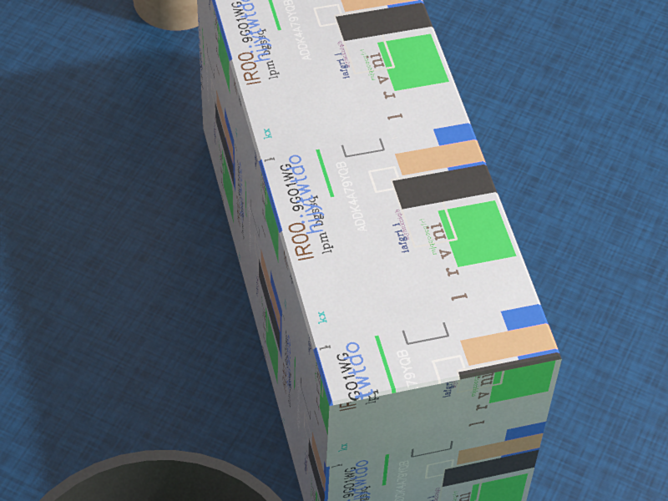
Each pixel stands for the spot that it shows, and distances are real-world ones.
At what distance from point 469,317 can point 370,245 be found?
1.41 inches

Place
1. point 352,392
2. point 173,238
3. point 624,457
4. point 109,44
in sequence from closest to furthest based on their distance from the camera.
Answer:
point 352,392, point 624,457, point 173,238, point 109,44

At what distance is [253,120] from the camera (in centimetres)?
51.0

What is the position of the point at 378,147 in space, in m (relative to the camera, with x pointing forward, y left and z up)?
(0.505, -0.013, 0.030)

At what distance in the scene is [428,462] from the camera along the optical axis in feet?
1.618

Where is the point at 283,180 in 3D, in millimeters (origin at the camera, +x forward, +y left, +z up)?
(497, 14, 20)

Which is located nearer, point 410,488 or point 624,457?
point 410,488

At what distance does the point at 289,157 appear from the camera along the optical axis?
0.502 meters

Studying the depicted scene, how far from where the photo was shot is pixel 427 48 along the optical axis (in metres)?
0.529

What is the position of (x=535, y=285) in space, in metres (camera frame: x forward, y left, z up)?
(0.595, -0.069, -0.012)

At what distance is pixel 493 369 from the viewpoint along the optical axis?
46.1cm

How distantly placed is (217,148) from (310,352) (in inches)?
5.74

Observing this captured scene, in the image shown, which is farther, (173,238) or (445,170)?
(173,238)

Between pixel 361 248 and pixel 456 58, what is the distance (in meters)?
0.191

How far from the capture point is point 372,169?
501 mm

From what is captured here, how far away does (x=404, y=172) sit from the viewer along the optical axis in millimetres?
500

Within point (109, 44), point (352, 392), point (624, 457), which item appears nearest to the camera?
point (352, 392)

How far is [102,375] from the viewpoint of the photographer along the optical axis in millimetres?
568

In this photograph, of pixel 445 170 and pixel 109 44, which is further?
pixel 109 44

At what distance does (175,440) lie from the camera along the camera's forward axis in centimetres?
55.5

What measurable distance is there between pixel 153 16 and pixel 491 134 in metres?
0.136

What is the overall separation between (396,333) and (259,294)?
0.327 feet

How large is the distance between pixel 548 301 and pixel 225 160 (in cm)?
11.9
